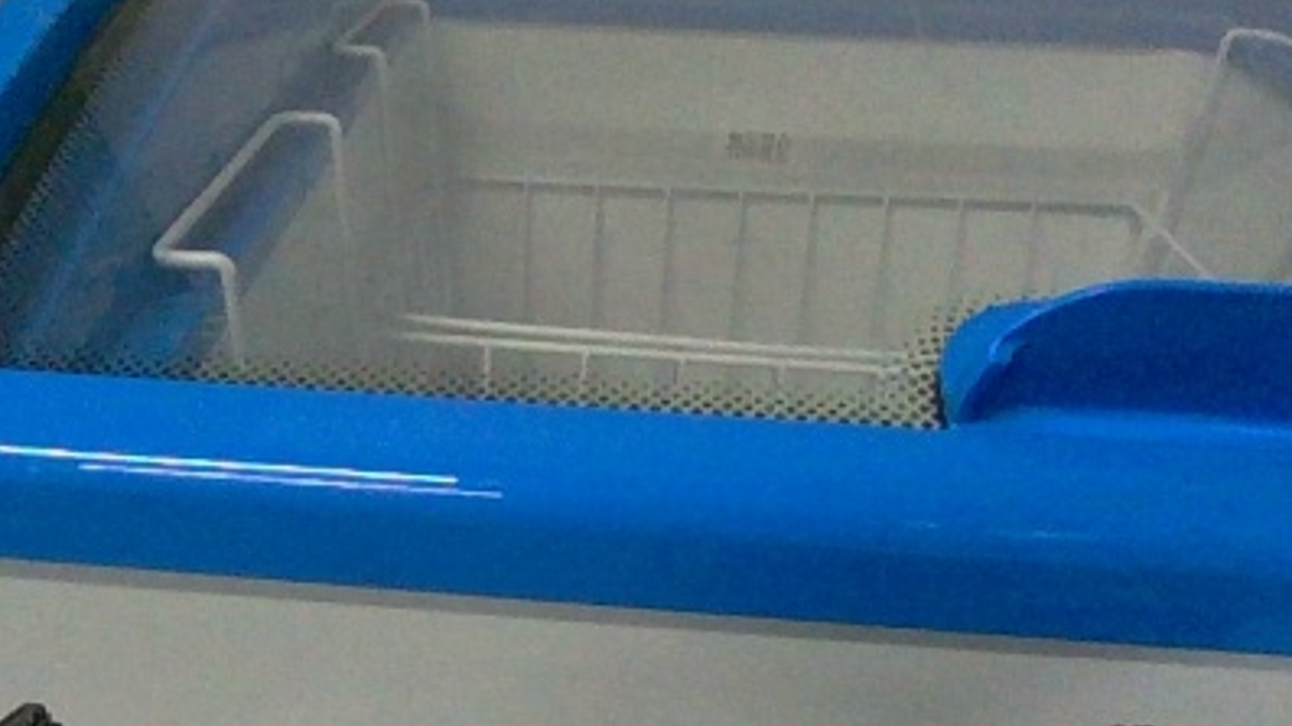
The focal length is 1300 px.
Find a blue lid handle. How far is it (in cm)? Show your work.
Pixel: (1179, 359)
Edge pixels: (1187, 419), (1196, 283)
Size in the image = √((1196 − 1187)² + (419 − 283)²) = 136 px
Actual size ≈ 2.5 cm
Distance from the camera = focal length × actual size ÷ size in the image = 1300 × 2.5 ÷ 136 = 23.9 cm
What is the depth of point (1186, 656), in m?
0.218
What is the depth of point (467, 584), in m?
0.224
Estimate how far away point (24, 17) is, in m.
0.337
